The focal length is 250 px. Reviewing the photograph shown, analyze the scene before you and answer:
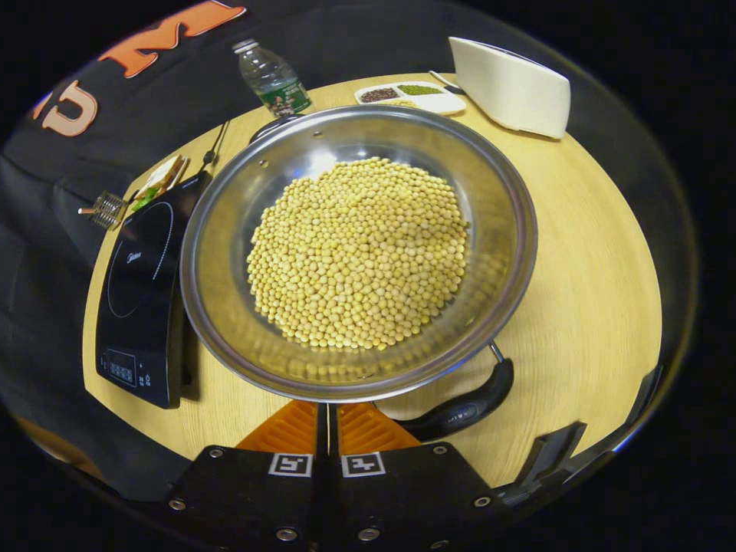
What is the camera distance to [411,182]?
197 mm

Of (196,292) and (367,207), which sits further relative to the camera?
(367,207)

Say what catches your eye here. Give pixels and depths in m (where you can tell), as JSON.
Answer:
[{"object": "black handle", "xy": [464, 405]}, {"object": "dark handle", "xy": [272, 127]}, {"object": "wooden table", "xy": [587, 253]}, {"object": "black induction cooktop", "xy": [139, 281], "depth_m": 0.200}, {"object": "big shiny pot", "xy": [358, 249], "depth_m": 0.189}]

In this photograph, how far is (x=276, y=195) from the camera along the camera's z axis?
0.219m

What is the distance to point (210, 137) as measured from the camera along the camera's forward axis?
408 mm

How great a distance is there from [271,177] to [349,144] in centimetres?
8.5

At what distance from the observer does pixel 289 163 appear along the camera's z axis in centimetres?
21.0

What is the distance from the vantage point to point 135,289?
19.7 cm

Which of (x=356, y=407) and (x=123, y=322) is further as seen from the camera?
(x=123, y=322)

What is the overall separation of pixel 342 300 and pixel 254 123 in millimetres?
485

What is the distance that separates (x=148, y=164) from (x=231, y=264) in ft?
2.500

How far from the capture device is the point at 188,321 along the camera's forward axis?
219 millimetres

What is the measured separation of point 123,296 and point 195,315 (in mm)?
199

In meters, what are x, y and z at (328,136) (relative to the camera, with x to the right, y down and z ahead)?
(-0.031, -0.151, 0.198)

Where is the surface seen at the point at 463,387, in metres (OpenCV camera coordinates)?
(0.075, 0.091, 0.156)

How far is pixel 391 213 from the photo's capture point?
19.3 centimetres

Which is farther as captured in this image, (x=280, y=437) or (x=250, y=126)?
(x=250, y=126)

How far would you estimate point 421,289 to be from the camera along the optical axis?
0.559ft
